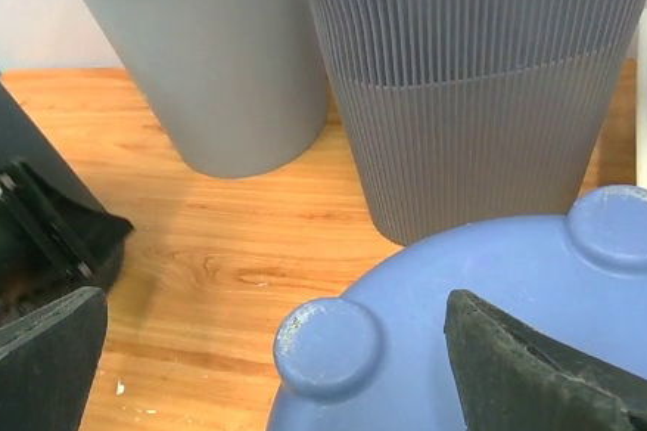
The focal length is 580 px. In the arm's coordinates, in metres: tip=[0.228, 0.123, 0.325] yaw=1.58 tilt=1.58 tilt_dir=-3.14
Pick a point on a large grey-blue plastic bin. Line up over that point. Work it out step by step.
Large grey-blue plastic bin: pixel (476, 3)
Going straight down, the gripper lands at: (306, 380)
Error right in the picture ≈ 0.100 m
Error up in the picture ≈ 0.230 m
Picture right, in the arm's axes = (cos(yaw), sin(yaw)) = (cos(1.58), sin(1.58)) = (-0.009, 1.000)
Picture up, in the arm's axes = (-sin(yaw), cos(yaw)) = (-1.000, -0.009)
Move = error right × picture right + error up × picture up = 0.100 × (-0.009, 1.000) + 0.230 × (-1.000, -0.009) = (-0.231, 0.098) m
Target = tip + move = (0.228, 0.123) + (-0.231, 0.098) = (-0.003, 0.221) m
Distance to move = √((-0.231)² + 0.098²) = 0.251 m
Already lined up (within 0.02 m)? 0.251 ≥ 0.02, so no
